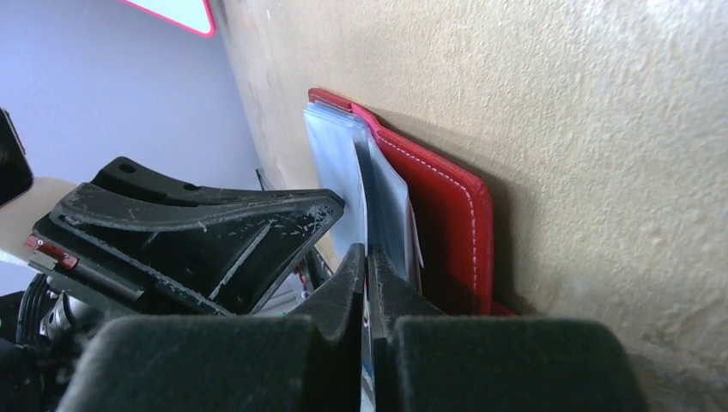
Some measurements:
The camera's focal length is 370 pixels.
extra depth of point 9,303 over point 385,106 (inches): 3.3
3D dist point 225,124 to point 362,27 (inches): 24.9
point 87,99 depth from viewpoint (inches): 23.7
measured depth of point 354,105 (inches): 6.4
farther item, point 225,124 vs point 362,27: point 225,124
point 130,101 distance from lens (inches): 24.6
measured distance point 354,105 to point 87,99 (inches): 25.5
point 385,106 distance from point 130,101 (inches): 25.8
